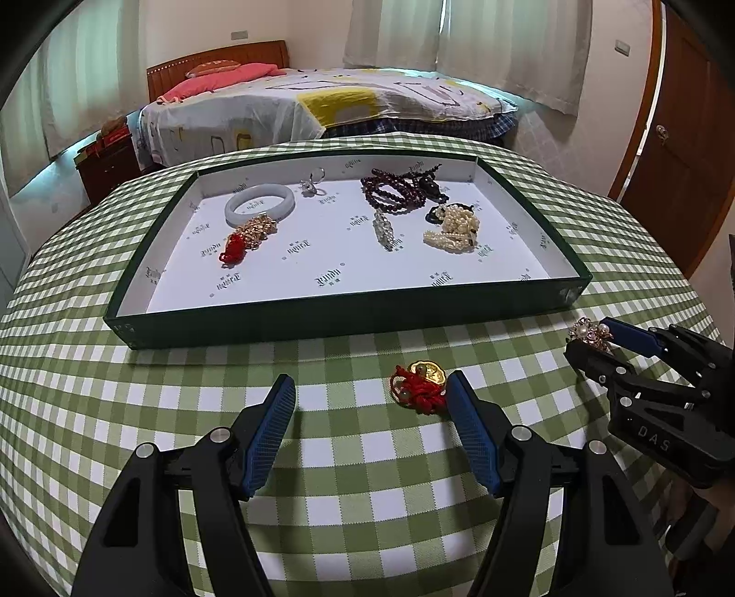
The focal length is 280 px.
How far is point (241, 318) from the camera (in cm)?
13.2
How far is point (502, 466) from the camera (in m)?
0.065
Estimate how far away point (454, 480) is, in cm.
11.0
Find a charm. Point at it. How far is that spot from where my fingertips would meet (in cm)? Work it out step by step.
Where the fingertips would meet: at (370, 380), depth: about 13.1 cm
Charm: at (421, 384), depth: about 13.4 cm
Ahead = object depth - fingertip depth = 13.4 - 13.1 = 0.3 cm
Right of the fingertips: about 2.5 cm
Down from the fingertips: about 0.3 cm
Straight-line distance = sqrt(ahead^2 + right^2 + down^2) = sqrt(0.3^2 + 2.5^2 + 0.3^2) = 2.5 cm
